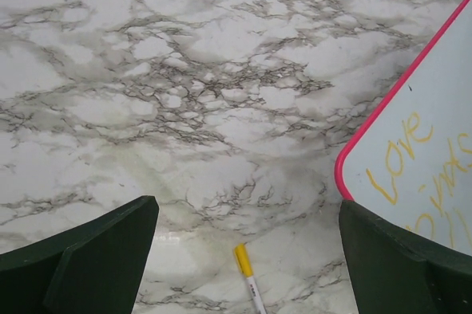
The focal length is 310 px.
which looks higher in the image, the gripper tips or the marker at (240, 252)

the gripper tips

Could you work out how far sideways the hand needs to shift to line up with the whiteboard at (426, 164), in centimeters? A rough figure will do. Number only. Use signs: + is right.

+19

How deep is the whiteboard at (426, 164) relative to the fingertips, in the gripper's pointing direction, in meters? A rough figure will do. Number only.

0.14

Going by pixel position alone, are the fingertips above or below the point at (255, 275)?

above

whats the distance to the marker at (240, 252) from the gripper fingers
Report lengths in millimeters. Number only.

264

